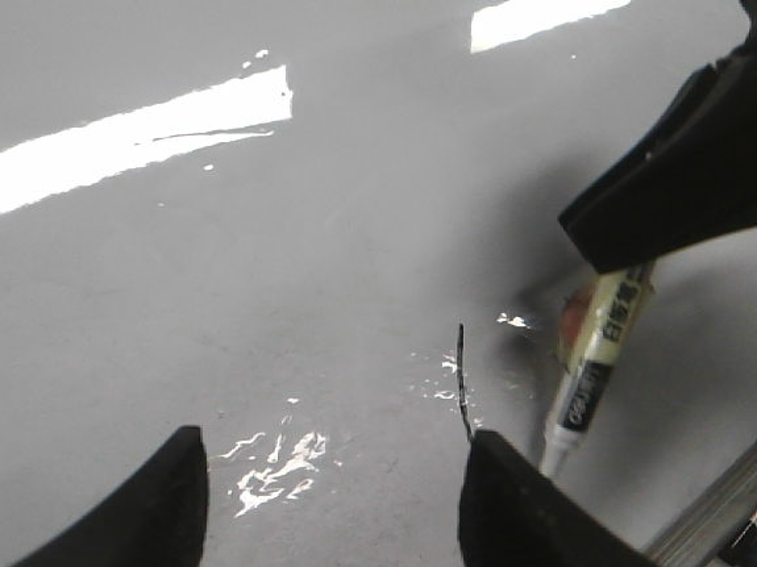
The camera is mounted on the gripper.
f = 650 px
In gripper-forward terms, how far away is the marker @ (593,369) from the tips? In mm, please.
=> The marker @ (593,369) is 99 mm ahead.
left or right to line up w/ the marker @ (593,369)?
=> Right for the marker @ (593,369).
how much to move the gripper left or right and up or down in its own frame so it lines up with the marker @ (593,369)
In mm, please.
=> You'd move 89 mm right and 31 mm down.
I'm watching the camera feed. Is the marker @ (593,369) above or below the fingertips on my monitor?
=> The marker @ (593,369) appears above the fingertips in the picture.
